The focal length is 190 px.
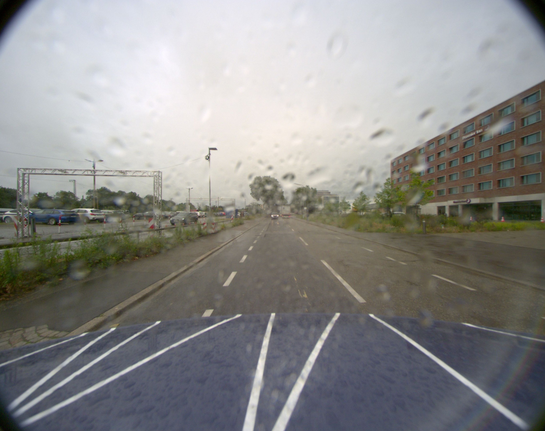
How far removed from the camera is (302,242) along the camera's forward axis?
9809 millimetres

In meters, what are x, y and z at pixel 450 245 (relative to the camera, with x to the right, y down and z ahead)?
(8.30, 1.30, 8.98)

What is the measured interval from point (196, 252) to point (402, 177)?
69.3 meters

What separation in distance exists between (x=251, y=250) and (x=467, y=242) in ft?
34.4

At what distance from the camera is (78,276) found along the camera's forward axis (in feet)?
14.9

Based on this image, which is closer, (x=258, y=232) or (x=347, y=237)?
(x=347, y=237)

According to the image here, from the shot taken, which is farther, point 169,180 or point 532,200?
point 532,200

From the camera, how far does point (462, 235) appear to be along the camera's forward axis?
11.5m

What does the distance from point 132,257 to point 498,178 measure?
52218 millimetres

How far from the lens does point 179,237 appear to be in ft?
32.1

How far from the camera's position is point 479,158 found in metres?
36.4

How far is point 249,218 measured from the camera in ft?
148

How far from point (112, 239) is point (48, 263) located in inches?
83.9

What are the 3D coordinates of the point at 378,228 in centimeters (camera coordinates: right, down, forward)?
(849, 87, 1550)

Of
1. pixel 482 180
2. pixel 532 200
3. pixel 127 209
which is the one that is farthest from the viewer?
pixel 127 209

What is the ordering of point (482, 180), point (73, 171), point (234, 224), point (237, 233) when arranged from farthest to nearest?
point (482, 180), point (234, 224), point (237, 233), point (73, 171)

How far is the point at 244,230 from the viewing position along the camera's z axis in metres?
18.4

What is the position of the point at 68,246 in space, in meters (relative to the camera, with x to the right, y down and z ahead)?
(-4.93, 0.70, 4.59)

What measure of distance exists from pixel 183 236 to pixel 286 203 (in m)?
47.9

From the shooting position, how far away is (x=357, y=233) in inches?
537

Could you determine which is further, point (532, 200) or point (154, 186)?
point (532, 200)

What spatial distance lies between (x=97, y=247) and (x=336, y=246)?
8.55m

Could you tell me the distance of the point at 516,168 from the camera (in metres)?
30.7
